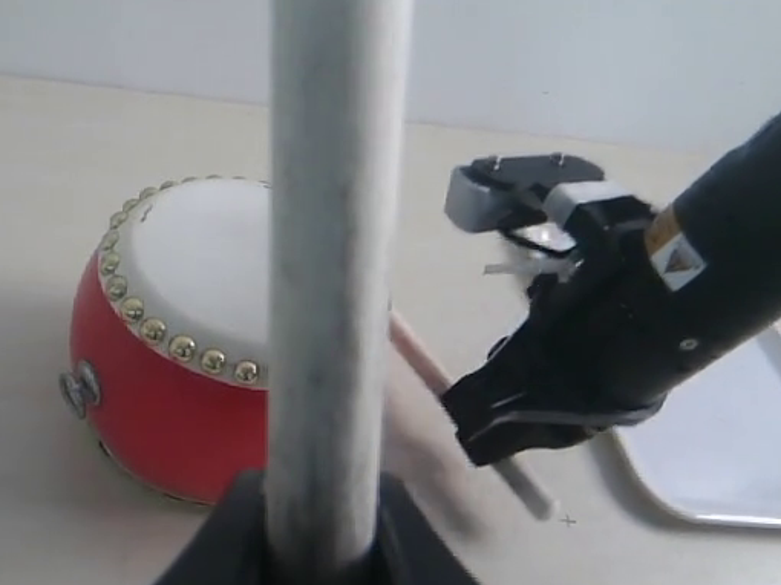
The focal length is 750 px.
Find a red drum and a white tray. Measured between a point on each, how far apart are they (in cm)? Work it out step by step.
Red drum: pixel (167, 382), depth ≈ 28.2 cm
White tray: pixel (722, 458), depth ≈ 47.6 cm
Offset across the image ≈ 31.6 cm
Depth offset = 47.6 - 28.2 = 19.4 cm
Straight-line distance = √(offset across the image² + depth offset²) = √(31.6² + 19.4²) = 37.1 cm
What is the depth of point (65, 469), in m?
0.344
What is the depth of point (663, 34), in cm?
67.8
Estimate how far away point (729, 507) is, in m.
0.446
